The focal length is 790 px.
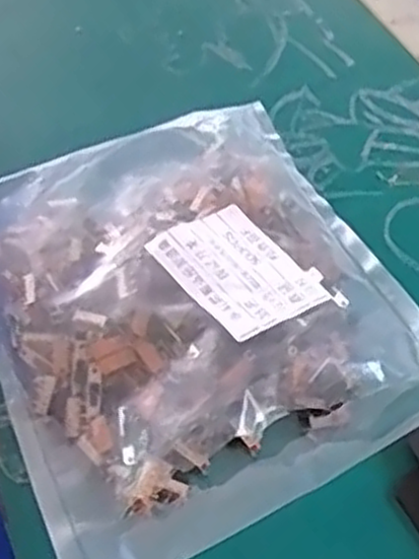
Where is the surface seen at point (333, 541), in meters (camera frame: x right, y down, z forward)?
(0.047, 0.099, 0.288)

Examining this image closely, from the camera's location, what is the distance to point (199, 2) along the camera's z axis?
52.2cm

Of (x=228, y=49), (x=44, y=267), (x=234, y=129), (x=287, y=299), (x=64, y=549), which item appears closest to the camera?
(x=64, y=549)

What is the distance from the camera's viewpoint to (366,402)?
31.8 centimetres

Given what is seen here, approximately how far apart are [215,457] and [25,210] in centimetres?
15.1

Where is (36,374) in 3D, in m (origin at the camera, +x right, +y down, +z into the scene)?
(-0.071, 0.040, 0.329)

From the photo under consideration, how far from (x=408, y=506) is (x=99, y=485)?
0.12m

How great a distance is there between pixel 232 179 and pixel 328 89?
0.353 ft

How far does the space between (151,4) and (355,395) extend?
317 millimetres

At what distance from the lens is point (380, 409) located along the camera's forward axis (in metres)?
0.32

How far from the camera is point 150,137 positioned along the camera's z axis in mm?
395

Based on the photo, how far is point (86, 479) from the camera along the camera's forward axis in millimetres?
300

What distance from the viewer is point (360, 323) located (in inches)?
13.40

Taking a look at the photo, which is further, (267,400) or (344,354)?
(344,354)

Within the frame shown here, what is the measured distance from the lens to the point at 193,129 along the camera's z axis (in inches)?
16.02

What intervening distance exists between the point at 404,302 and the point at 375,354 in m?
0.03

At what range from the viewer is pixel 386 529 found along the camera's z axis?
0.29 meters

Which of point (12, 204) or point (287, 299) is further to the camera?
point (12, 204)

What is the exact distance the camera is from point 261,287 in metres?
0.33

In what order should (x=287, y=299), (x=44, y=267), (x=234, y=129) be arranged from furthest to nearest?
(x=234, y=129), (x=44, y=267), (x=287, y=299)

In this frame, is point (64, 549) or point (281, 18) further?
point (281, 18)

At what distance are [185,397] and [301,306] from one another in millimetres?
61

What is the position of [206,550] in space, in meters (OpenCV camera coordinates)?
(-0.001, 0.101, 0.286)
